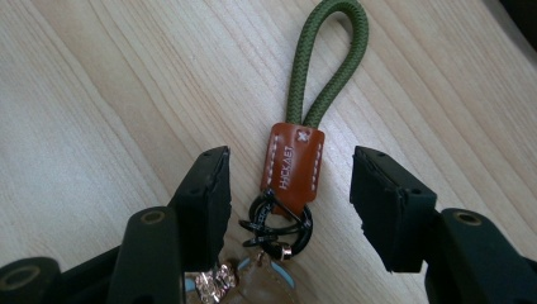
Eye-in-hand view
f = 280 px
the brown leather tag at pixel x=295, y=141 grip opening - 24 millimeters
